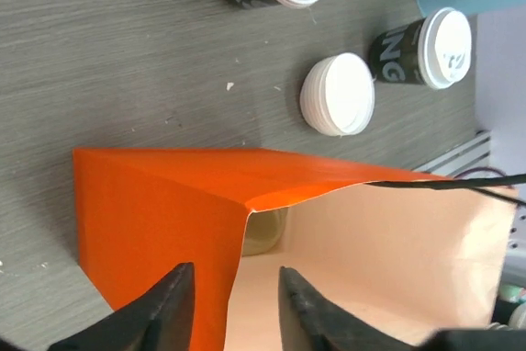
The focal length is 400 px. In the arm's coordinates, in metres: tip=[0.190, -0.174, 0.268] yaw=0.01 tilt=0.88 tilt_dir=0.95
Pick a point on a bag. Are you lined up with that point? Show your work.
Bag: pixel (397, 250)
Where the gripper would land if it went straight down: (168, 240)
Gap right in the image ≈ 0.198 m
Gap up in the image ≈ -0.037 m
Image right, in the arm's axes = (cos(yaw), sin(yaw)) = (cos(0.01), sin(0.01)) = (1.000, 0.010)
Image up, in the arm's axes = (-sin(yaw), cos(yaw)) = (-0.010, 1.000)
Move = gap right × image right + gap up × image up = 0.198 × (1.000, 0.010) + (-0.037) × (-0.010, 1.000) = (0.198, -0.035) m
New position = tip + move = (0.190, -0.174) + (0.198, -0.035) = (0.388, -0.209) m
Length of the move = √(0.198² + (-0.035)²) = 0.201 m
Lined up (within 0.02 m)? 0.201 ≥ 0.02, so no
